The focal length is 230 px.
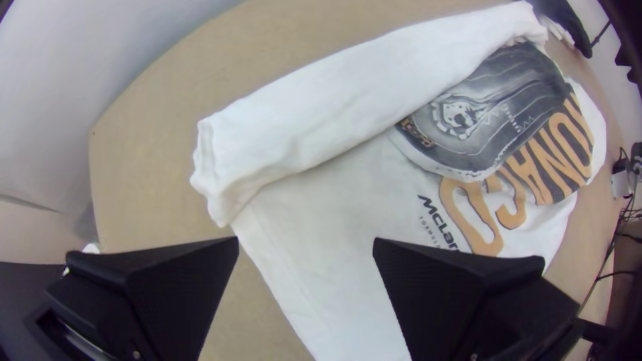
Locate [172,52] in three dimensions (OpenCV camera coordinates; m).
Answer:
(-0.229, -0.231, 0.304)

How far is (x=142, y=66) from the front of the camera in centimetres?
32.0

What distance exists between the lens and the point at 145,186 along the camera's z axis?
0.26 m

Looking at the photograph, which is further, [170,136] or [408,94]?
[170,136]

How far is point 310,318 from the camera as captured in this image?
19.8cm

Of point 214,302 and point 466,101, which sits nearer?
point 214,302

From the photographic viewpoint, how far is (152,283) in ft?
0.15

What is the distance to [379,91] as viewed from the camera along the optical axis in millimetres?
204

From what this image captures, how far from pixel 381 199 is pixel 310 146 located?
0.267 ft

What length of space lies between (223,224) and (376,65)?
219 millimetres

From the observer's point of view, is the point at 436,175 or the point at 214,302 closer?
the point at 214,302

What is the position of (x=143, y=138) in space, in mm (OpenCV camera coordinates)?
(-240, -70, 277)

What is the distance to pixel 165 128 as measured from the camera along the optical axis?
27.0cm

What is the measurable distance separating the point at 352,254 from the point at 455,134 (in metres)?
0.16

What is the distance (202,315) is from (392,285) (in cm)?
7.8

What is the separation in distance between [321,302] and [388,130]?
0.18 meters

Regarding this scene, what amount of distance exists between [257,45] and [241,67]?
4.0 cm

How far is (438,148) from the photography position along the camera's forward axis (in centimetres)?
19.5

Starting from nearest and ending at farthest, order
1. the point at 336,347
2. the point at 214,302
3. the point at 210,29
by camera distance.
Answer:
1. the point at 214,302
2. the point at 336,347
3. the point at 210,29

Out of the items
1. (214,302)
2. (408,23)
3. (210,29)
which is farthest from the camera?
(210,29)

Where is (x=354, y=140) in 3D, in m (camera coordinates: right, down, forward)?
(0.045, -0.040, 0.201)

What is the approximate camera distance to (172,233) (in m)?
0.24

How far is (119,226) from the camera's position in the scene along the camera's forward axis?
26.0cm
